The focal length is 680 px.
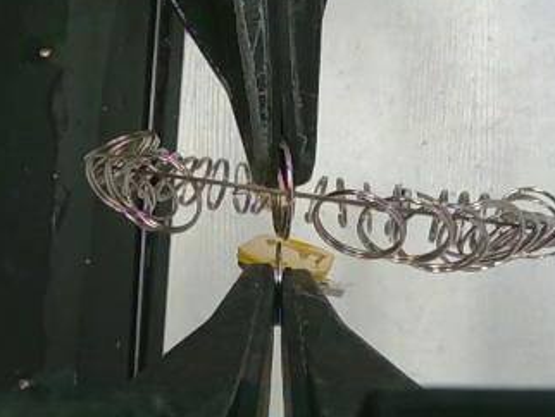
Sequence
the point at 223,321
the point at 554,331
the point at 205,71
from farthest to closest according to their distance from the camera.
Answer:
the point at 205,71
the point at 554,331
the point at 223,321

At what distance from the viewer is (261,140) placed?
146mm

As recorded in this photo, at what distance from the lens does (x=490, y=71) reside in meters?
0.46

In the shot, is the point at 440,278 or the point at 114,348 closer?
the point at 440,278

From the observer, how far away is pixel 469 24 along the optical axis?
0.46 m

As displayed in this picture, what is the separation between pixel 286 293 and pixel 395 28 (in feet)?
1.23

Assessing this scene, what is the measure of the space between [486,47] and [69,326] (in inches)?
14.00

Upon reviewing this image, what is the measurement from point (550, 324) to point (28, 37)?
42.4cm

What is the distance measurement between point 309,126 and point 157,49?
1.229ft

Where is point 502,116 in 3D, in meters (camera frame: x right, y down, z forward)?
(0.153, -0.063, 0.456)

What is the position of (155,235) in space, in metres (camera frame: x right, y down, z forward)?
(-0.087, 0.019, 0.492)

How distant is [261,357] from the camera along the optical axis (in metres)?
0.10

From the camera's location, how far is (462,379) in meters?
0.46

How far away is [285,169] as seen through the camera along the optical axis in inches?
5.84

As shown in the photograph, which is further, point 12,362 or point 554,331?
point 12,362

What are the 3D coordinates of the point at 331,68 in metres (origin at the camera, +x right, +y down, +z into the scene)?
(0.038, -0.098, 0.472)

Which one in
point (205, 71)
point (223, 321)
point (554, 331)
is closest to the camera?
point (223, 321)

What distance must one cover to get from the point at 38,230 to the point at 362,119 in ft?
0.82

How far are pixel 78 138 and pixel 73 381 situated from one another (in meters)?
0.18

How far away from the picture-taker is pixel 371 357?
0.09m

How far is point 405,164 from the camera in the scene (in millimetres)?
465

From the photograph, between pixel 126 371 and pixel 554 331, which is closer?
pixel 554 331

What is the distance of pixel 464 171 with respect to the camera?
460mm
